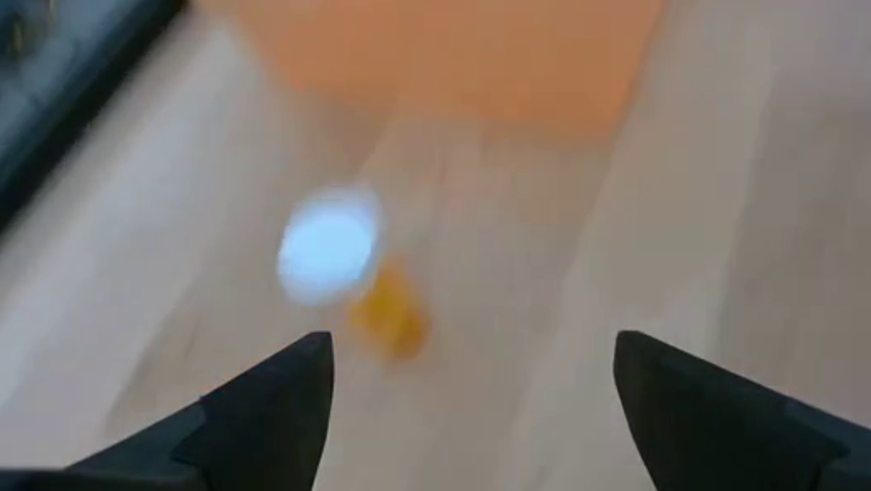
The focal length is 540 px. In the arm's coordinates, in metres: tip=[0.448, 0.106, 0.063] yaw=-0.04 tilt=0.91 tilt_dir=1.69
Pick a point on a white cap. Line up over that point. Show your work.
White cap: at (329, 249)
Where the gripper would land: (507, 434)
Error right in the picture ≈ -0.036 m
Error up in the picture ≈ 0.033 m
Picture right, in the arm's axes = (cos(yaw), sin(yaw)) = (cos(-0.04), sin(-0.04)) = (0.999, -0.040)
Picture up, in the arm's axes = (-sin(yaw), cos(yaw)) = (0.040, 0.999)
Move = error right · picture right + error up · picture up = -0.036 · (0.999, -0.040) + 0.033 · (0.040, 0.999) = (-0.035, 0.034) m
Goal = tip + move = (0.448, 0.106) + (-0.035, 0.034) = (0.413, 0.140) m
Distance to move = √((-0.035)² + 0.034²) = 0.049 m
Already lined up (within 0.02 m)? 0.049 ≥ 0.02, so no
